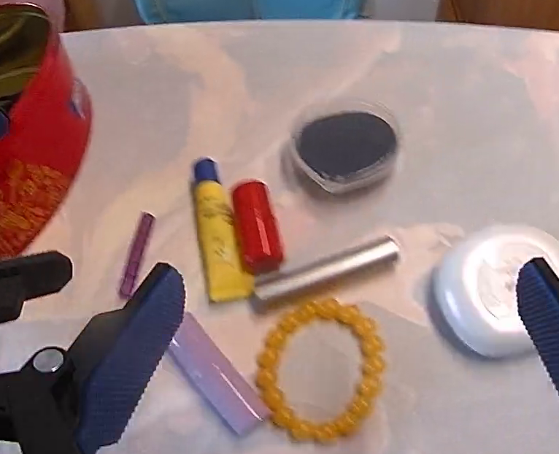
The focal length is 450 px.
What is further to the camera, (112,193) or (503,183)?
(112,193)

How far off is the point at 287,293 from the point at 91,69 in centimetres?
30.5

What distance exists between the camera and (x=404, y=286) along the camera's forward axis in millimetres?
254

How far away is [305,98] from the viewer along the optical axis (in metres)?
0.34

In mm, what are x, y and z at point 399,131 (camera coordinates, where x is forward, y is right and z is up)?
(286, 80, 63)

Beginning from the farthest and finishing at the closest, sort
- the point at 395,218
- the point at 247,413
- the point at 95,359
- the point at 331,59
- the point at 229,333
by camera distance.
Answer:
1. the point at 331,59
2. the point at 395,218
3. the point at 229,333
4. the point at 247,413
5. the point at 95,359

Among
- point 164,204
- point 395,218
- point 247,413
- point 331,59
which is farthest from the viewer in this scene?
point 331,59

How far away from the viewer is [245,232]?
0.26 m

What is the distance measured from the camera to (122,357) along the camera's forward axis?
0.09 metres

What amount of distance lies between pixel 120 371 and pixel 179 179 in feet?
0.78

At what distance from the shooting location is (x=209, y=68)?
37.5 centimetres

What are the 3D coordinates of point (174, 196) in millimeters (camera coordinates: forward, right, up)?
(308, -74, 19)

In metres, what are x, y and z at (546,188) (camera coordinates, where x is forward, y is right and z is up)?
(0.271, 0.185, 0.021)

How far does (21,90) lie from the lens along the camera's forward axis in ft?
1.30

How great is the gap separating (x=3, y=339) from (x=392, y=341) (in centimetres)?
25.6

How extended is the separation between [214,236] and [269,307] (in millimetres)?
55

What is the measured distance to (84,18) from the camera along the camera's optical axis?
3.714 ft

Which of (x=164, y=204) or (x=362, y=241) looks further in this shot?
(x=164, y=204)

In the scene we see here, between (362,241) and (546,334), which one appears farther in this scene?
(362,241)

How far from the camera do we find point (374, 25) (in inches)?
15.00

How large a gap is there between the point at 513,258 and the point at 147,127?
283 mm

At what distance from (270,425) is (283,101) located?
0.779 ft

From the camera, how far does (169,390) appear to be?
24.0cm
